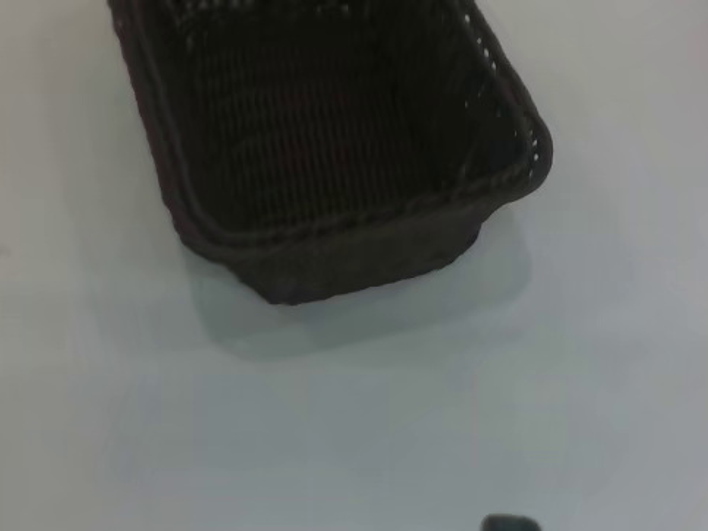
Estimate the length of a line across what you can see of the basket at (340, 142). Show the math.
True size ≈ 19.8 cm
Opposite edges: (152, 152), (550, 152)
Size in the image = 550 - 152 = 398 px
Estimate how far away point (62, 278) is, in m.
0.53
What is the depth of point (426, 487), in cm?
46.4
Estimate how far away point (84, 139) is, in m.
0.58
